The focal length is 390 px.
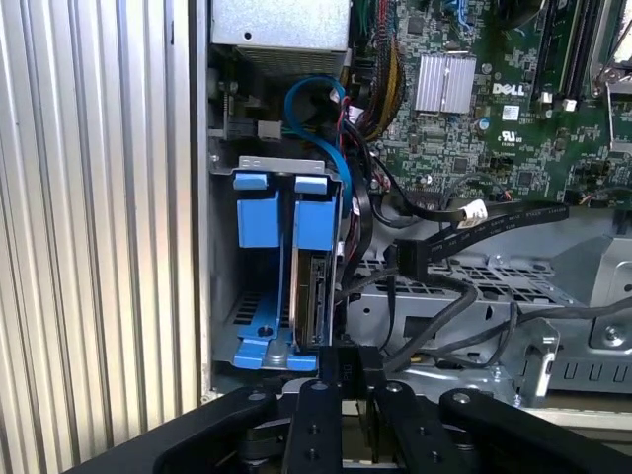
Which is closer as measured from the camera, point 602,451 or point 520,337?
point 602,451

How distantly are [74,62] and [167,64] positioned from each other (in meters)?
0.080

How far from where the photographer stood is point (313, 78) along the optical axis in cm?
23.7

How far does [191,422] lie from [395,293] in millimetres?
206

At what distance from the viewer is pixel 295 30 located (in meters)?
0.175

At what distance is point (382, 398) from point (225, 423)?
0.138ft

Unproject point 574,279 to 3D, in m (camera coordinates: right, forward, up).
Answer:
(0.196, 0.294, -0.029)

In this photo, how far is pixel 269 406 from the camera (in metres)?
0.104

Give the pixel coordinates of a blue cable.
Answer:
(333, 151)

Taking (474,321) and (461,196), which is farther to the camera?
(461,196)

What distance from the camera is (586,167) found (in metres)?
0.326

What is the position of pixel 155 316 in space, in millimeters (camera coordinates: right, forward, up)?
(-162, 391, -76)

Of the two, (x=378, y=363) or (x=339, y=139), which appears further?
(x=339, y=139)

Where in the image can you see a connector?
(409, 258)

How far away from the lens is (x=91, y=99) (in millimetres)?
339

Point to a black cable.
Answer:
[443,319]

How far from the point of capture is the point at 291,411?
0.108 metres

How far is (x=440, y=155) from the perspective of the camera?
330 millimetres

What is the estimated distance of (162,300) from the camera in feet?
1.267

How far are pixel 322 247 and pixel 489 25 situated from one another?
236mm

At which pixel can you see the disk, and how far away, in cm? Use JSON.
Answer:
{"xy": [317, 295], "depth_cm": 22.4}
